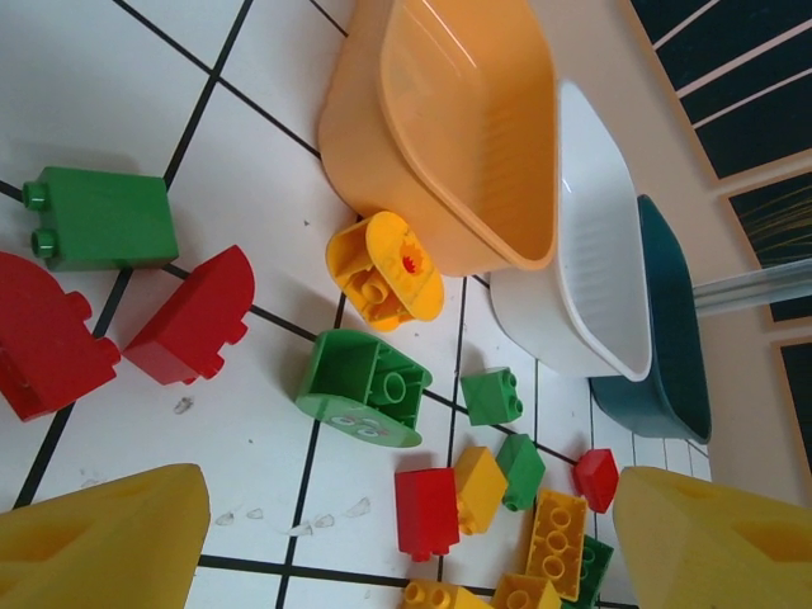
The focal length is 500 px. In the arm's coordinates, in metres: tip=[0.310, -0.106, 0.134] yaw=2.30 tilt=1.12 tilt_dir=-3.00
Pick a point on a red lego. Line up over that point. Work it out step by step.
Red lego: at (179, 343)
Spot straight below the gripper: (136, 497)
Error right in the picture ≈ -0.008 m (measured parallel to the ground, though from here the point appears right of the landing spot)
Error up in the picture ≈ 0.048 m
Picture right, in the arm's axes = (cos(yaw), sin(yaw)) = (cos(2.30), sin(2.30)) = (-0.666, 0.746)
Picture up, in the arm's axes = (-sin(yaw), cos(yaw)) = (-0.746, -0.666)
Move = error right × picture right + error up × picture up = -0.008 × (-0.666, 0.746) + 0.048 × (-0.746, -0.666) = (-0.030, -0.038) m
New position = tip + move = (0.310, -0.106) + (-0.030, -0.038) = (0.280, -0.144) m
Distance to move = √((-0.030)² + (-0.038)²) = 0.048 m
Already lined up (within 0.02 m)? 0.048 ≥ 0.02, so no
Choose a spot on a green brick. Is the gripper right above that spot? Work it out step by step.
Green brick: at (103, 221)
Spot straight below the gripper: (136, 497)
Error right in the picture ≈ -0.035 m
Error up in the picture ≈ 0.087 m
Picture right, in the arm's axes = (cos(yaw), sin(yaw)) = (cos(2.30), sin(2.30)) = (-0.666, 0.746)
Picture up, in the arm's axes = (-sin(yaw), cos(yaw)) = (-0.746, -0.666)
Move = error right × picture right + error up × picture up = -0.035 × (-0.666, 0.746) + 0.087 × (-0.746, -0.666) = (-0.042, -0.084) m
New position = tip + move = (0.310, -0.106) + (-0.042, -0.084) = (0.268, -0.190) m
Distance to move = √((-0.042)² + (-0.084)²) = 0.094 m
Lined up (within 0.02 m)? 0.094 ≥ 0.02, so no
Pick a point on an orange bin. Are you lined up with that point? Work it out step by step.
Orange bin: at (438, 126)
Spot straight below the gripper: (136, 497)
Error right in the picture ≈ 0.156 m
Error up in the picture ≈ 0.257 m
Picture right, in the arm's axes = (cos(yaw), sin(yaw)) = (cos(2.30), sin(2.30)) = (-0.666, 0.746)
Picture up, in the arm's axes = (-sin(yaw), cos(yaw)) = (-0.746, -0.666)
Move = error right × picture right + error up × picture up = 0.156 × (-0.666, 0.746) + 0.257 × (-0.746, -0.666) = (-0.296, -0.055) m
New position = tip + move = (0.310, -0.106) + (-0.296, -0.055) = (0.014, -0.161) m
Distance to move = √((-0.296)² + (-0.055)²) = 0.301 m
Lined up (within 0.02 m)? 0.301 ≥ 0.02, so no
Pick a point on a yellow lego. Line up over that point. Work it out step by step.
Yellow lego: at (378, 263)
Spot straight below the gripper: (136, 497)
Error right in the picture ≈ 0.078 m
Error up in the picture ≈ 0.108 m
Picture right, in the arm's axes = (cos(yaw), sin(yaw)) = (cos(2.30), sin(2.30)) = (-0.666, 0.746)
Picture up, in the arm's axes = (-sin(yaw), cos(yaw)) = (-0.746, -0.666)
Move = error right × picture right + error up × picture up = 0.078 × (-0.666, 0.746) + 0.108 × (-0.746, -0.666) = (-0.133, -0.014) m
New position = tip + move = (0.310, -0.106) + (-0.133, -0.014) = (0.177, -0.120) m
Distance to move = √((-0.133)² + (-0.014)²) = 0.134 m
Already lined up (within 0.02 m)? 0.134 ≥ 0.02, so no
